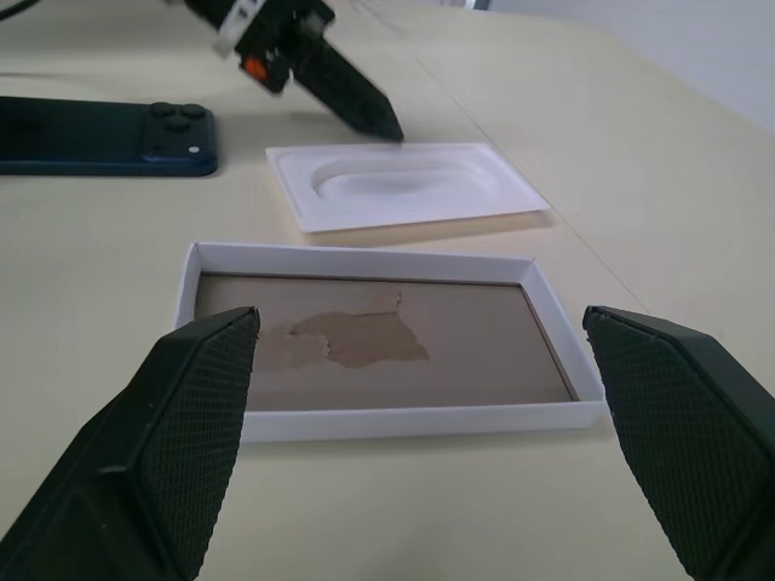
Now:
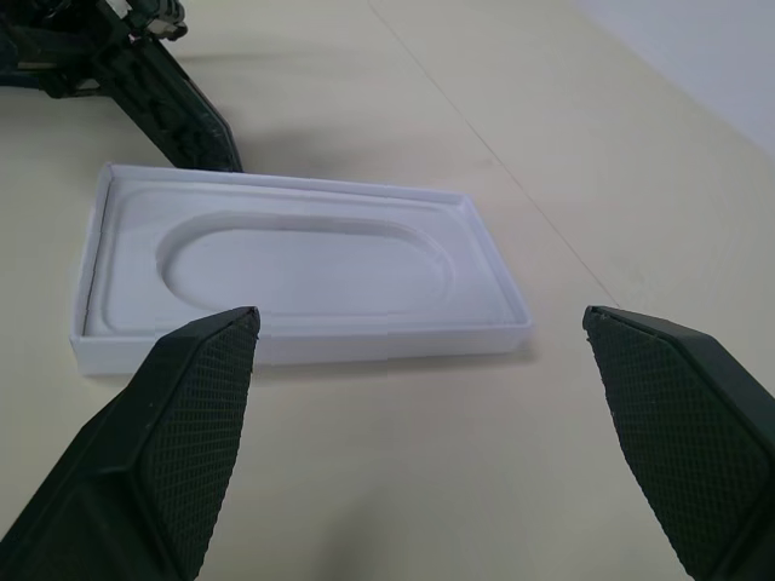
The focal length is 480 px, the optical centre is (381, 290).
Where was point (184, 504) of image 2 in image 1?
on the gripper
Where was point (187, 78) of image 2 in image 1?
moved
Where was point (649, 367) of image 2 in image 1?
on the gripper
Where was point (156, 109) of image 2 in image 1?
moved
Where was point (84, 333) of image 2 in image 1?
hidden
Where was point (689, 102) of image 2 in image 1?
[755, 134]
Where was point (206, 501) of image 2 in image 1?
on the gripper
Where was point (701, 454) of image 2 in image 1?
on the gripper
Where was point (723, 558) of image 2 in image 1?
on the gripper
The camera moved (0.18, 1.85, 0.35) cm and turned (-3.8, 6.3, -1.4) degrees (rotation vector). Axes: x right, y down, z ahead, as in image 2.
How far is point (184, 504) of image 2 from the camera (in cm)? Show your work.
Match in image 1: it moves with the camera, so can't triangulate
Depth by eye ≈ 6.5 cm
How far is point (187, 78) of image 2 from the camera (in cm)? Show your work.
Match in image 1: it moved, so can't triangulate
Depth by eye ≈ 20.7 cm
